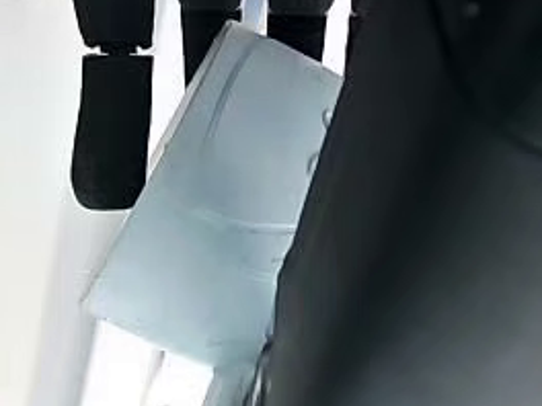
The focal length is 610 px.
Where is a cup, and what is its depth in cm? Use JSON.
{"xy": [216, 193], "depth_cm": 11.2}
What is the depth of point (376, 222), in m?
0.051
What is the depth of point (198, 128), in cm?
11.5
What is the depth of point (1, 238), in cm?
52.8
